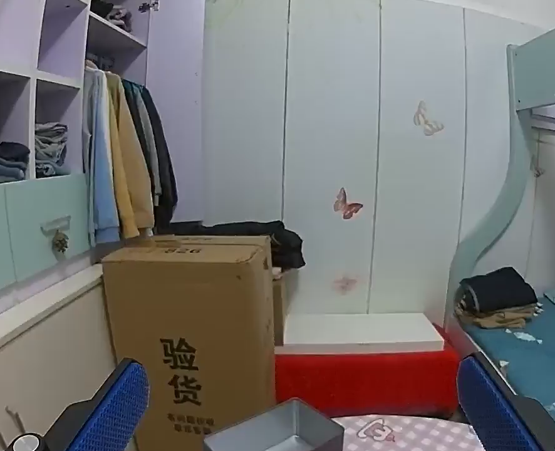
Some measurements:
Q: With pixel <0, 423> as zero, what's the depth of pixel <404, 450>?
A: around -119 mm
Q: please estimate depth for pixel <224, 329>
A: around 985 mm
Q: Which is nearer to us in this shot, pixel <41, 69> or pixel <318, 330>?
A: pixel <41, 69>
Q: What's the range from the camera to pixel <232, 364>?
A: around 1005 mm
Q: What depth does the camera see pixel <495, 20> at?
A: around 1435 mm
